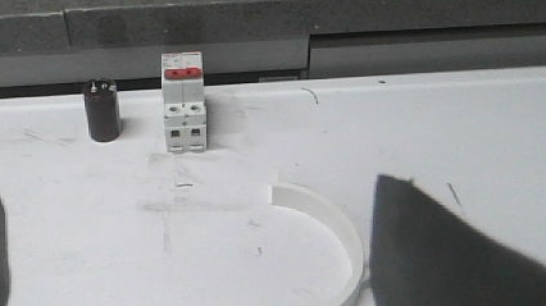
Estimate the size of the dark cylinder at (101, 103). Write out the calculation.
True size ≈ 5.6 cm
Endpoints: (98, 80), (106, 141)
Size in the image = √((106 - 98)² + (141 - 80)²) = 62 px
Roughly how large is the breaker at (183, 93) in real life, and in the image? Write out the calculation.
True size ≈ 8.4 cm
Endpoints: (181, 52), (187, 150)
Size in the image = √((187 - 181)² + (150 - 52)²) = 98 px
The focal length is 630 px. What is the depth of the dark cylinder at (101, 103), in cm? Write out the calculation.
Depth = focal length · true size / size in the image = 630 · 5.6 / 62 = 56.9 cm
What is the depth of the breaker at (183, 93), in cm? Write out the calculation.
Depth = focal length · true size / size in the image = 630 · 8.4 / 98 = 54.0 cm
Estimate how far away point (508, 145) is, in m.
0.531
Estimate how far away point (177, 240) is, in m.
0.466
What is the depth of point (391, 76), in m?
0.617
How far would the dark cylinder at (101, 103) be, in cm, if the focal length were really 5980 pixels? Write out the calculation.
Depth = focal length · true size / size in the image = 5980 · 5.6 / 62 = 540.1 cm
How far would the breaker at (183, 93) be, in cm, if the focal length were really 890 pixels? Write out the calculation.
Depth = focal length · true size / size in the image = 890 · 8.4 / 98 = 76.3 cm
